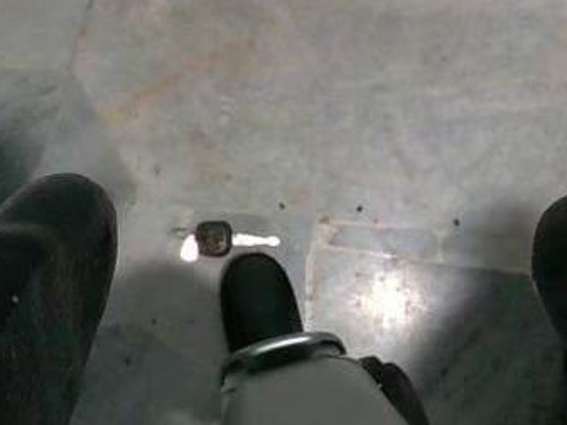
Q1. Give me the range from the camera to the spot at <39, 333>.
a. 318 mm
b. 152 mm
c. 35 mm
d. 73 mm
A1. d.

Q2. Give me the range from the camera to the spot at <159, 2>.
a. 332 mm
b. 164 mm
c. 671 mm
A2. c.

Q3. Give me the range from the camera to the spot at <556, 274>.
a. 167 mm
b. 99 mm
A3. b.

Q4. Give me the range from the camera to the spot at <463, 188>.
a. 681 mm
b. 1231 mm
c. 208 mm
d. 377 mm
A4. a.

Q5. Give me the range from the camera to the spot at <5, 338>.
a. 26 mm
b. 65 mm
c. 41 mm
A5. b.

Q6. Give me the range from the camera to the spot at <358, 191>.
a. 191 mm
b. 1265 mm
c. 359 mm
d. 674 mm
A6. d.

